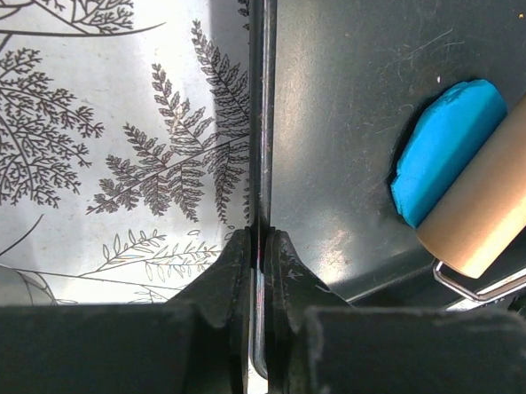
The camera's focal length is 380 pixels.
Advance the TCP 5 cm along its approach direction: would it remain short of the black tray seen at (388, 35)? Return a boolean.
True
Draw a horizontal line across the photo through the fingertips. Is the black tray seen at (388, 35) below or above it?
In the photo, the black tray seen at (388, 35) is above the fingertips.
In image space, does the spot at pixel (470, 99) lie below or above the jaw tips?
In the shot, the spot at pixel (470, 99) is above the jaw tips.
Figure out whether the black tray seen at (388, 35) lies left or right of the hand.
I'd say right.
